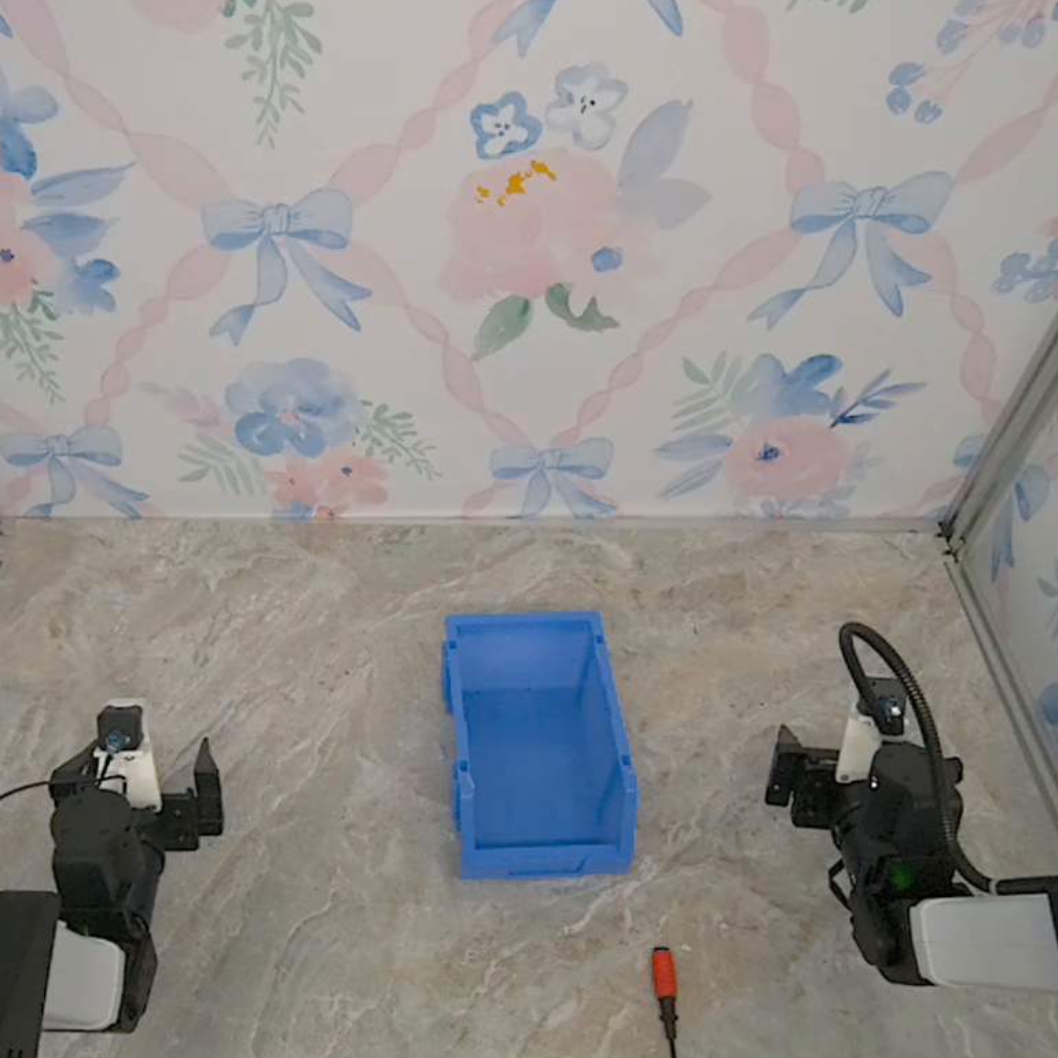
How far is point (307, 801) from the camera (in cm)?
99.6
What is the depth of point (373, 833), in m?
0.98
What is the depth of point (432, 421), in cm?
114.9
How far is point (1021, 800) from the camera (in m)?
1.00
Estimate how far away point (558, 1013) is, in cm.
87.3
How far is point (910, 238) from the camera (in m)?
0.98
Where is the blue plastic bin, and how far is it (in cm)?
(542, 767), 101.4 cm
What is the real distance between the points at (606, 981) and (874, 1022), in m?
0.22
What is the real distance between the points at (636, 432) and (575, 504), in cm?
12.9
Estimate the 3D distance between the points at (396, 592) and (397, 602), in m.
0.02
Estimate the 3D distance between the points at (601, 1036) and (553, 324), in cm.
68.3
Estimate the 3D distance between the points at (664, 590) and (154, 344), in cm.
61.9
